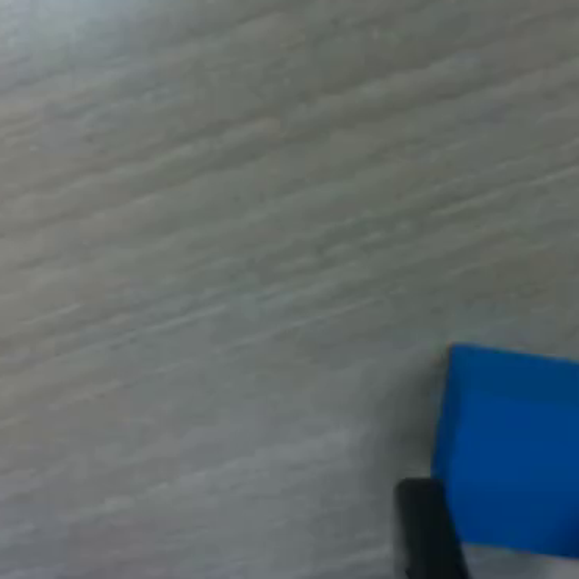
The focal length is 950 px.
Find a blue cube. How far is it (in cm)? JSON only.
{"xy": [529, 426], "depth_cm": 15.0}
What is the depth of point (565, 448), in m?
0.150
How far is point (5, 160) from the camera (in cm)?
17.5
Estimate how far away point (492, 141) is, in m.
0.170
